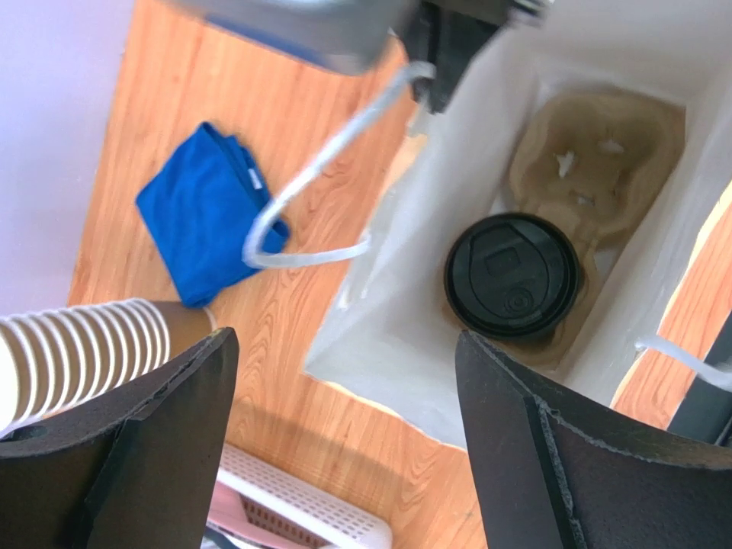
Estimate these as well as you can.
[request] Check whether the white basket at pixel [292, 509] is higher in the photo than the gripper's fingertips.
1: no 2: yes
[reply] 1: no
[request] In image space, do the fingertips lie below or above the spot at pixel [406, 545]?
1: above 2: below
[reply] 1: above
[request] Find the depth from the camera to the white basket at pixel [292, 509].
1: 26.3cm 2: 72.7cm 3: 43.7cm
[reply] 3: 43.7cm
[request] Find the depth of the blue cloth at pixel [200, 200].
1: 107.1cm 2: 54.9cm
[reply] 2: 54.9cm
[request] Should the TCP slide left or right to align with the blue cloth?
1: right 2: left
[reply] 2: left
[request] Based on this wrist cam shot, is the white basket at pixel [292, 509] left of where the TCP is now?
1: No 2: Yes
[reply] 2: Yes
